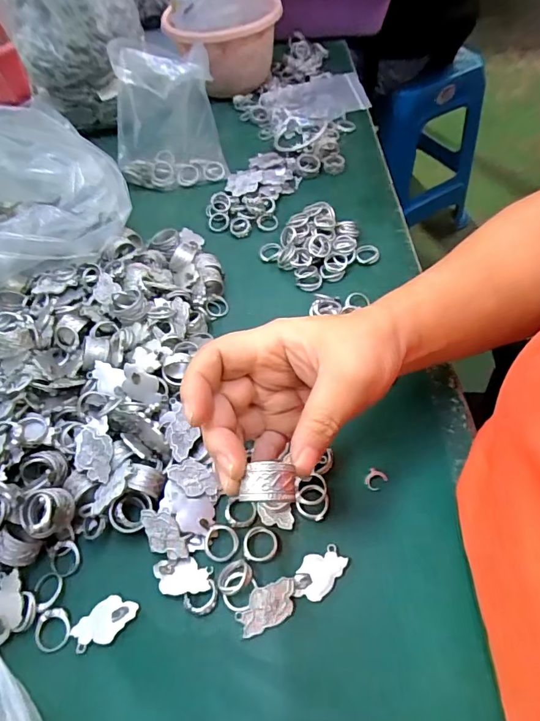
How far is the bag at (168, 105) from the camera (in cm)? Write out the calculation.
Edges: (146, 41), (146, 188)
Real size ≈ 15.4 cm
Apparent size = 188 - 41 = 147 px
Focal length ≈ 460 px
Depth = focal length × real size / apparent size = 460 × 15.4 / 147 = 48.2 cm
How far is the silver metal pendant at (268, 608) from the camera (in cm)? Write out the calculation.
Edges: (254, 583), (254, 637)
Real size ≈ 3.2 cm
Apparent size = 637 - 583 = 54 px
Depth = focal length × real size / apparent size = 460 × 3.2 / 54 = 27.3 cm
